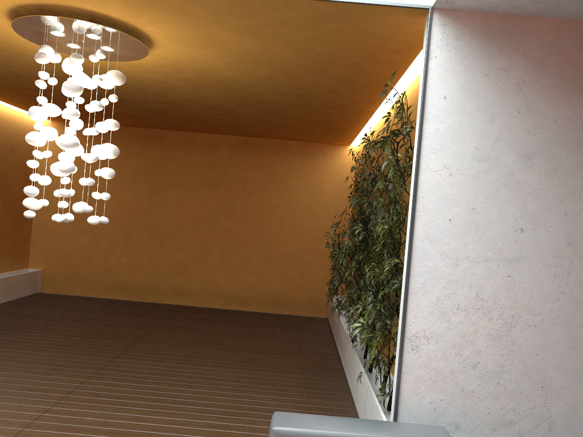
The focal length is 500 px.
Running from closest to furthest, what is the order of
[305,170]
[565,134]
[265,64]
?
[565,134], [265,64], [305,170]

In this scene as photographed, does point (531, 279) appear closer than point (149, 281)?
Yes

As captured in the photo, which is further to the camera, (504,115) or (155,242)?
(155,242)

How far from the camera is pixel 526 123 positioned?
9.86ft

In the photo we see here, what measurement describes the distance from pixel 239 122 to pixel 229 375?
3755mm

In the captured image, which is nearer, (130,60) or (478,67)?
(478,67)

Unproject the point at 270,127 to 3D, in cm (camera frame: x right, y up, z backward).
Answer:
(-32, 137, -757)

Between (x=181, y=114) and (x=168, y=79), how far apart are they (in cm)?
194

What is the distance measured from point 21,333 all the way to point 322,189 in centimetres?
499

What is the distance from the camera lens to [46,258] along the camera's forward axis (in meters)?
8.77

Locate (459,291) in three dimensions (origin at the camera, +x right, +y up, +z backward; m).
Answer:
(1.00, -0.44, -3.01)

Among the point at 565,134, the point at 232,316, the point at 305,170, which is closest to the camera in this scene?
the point at 565,134

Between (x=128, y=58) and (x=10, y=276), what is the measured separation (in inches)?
198

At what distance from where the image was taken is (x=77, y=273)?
876 centimetres

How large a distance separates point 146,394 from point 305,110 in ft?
12.0

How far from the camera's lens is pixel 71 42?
406 cm

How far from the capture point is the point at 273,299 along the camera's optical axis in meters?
8.73

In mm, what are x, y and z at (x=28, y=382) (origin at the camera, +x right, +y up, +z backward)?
(-2339, -1462, -4494)

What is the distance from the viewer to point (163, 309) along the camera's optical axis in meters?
8.20

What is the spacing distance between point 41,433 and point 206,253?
5274 millimetres

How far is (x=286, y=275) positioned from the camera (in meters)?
8.73

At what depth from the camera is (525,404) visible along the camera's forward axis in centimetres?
301

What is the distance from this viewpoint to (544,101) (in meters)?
3.00
